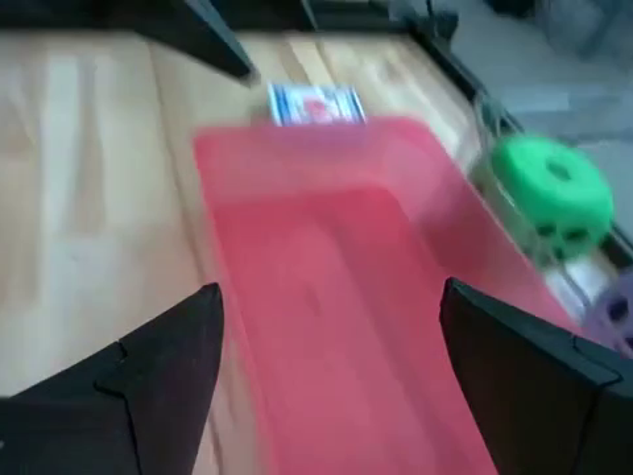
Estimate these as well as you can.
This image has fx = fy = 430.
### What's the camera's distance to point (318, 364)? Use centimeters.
27.1 centimeters from the camera.

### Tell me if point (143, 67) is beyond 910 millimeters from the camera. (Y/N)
N

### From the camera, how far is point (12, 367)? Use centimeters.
Its depth is about 23.3 centimeters.

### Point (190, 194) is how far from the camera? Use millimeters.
Looks like 338 millimeters.

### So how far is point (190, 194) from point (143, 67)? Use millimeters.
I'd say 183 millimeters.

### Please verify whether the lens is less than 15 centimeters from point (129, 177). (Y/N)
N

